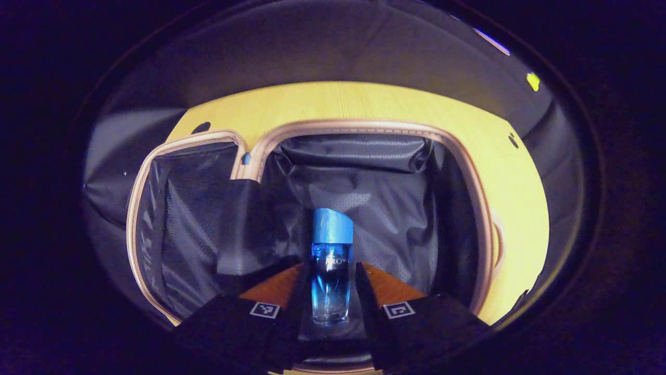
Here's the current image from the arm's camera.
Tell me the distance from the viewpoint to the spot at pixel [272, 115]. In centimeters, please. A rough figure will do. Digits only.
28
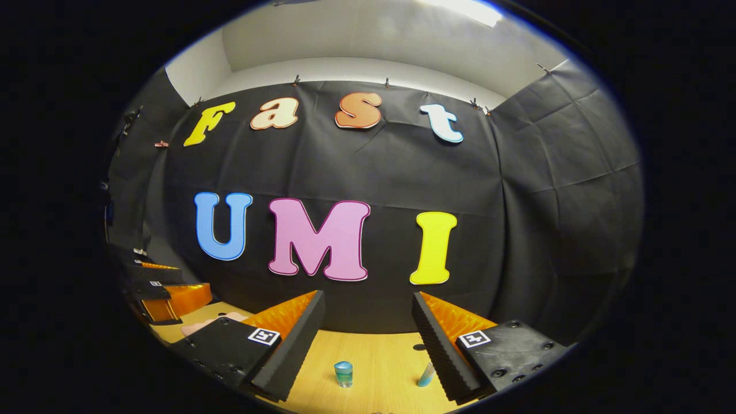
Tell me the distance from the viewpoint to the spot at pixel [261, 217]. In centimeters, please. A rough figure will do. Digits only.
60
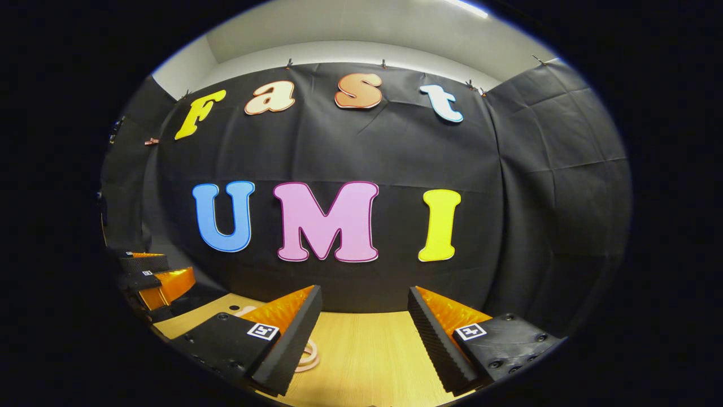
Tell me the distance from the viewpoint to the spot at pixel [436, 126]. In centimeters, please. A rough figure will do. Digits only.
65
